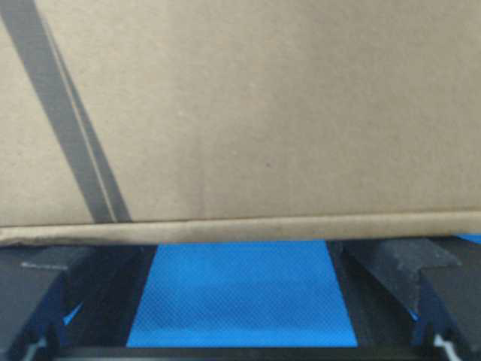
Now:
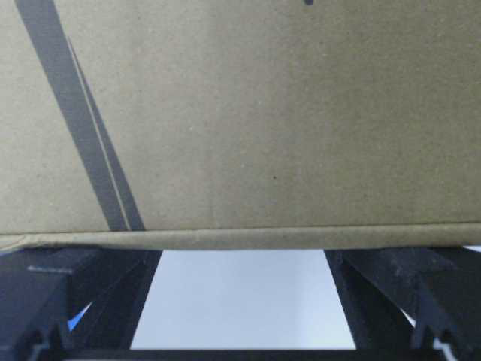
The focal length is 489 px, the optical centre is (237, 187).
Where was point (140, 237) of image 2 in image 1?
moved
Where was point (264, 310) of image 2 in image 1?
out of view
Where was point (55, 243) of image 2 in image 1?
moved
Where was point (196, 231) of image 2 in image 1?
moved
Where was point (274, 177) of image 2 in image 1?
moved
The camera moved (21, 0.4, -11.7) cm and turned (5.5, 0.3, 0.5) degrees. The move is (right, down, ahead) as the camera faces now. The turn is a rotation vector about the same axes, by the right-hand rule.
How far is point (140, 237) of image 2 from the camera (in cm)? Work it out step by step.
In image 1: it moved, so can't triangulate
Depth ~ 10.2 cm
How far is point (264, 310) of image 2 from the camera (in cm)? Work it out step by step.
In image 1: out of view, so can't triangulate
Depth ~ 32.0 cm
